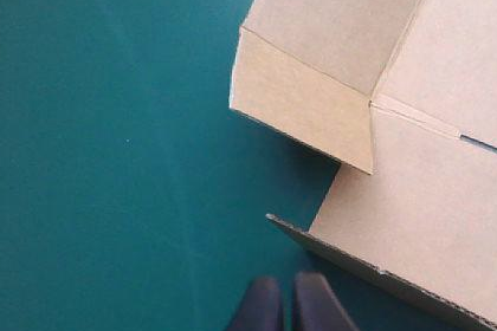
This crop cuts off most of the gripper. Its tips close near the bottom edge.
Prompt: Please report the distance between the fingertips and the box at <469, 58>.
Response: 29.0 centimeters

